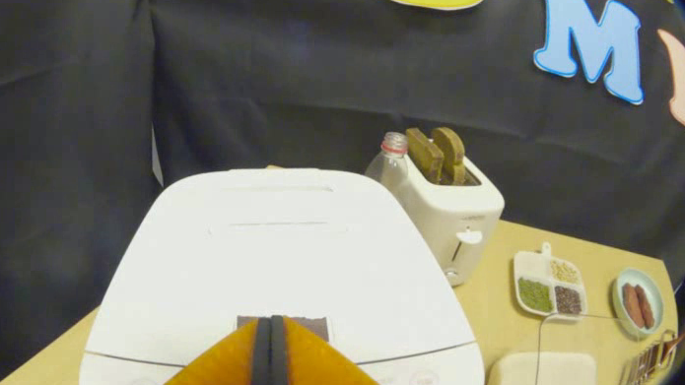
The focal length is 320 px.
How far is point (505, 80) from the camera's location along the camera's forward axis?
0.600 metres

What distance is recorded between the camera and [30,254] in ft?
1.430

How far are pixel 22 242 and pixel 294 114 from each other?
0.746 metres

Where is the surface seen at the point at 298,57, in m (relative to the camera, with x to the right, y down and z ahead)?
(-0.087, -0.351, 0.656)

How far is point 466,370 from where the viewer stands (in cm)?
13.8

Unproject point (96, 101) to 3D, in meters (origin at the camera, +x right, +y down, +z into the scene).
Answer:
(-0.567, -0.252, 0.546)

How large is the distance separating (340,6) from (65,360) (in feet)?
2.901

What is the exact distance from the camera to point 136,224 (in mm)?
760

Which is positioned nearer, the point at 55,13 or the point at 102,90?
the point at 55,13

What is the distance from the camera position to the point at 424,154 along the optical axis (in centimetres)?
46.5

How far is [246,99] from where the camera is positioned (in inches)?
28.50

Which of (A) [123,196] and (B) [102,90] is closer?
(B) [102,90]

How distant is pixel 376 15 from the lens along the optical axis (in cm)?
58.2

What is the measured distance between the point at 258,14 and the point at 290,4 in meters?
0.081

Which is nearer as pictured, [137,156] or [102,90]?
[102,90]

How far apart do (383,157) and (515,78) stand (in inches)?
17.67

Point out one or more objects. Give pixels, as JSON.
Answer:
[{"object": "dark button", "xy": [312, 329]}, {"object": "white rice cooker", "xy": [276, 264]}]

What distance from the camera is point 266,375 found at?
0.091 metres
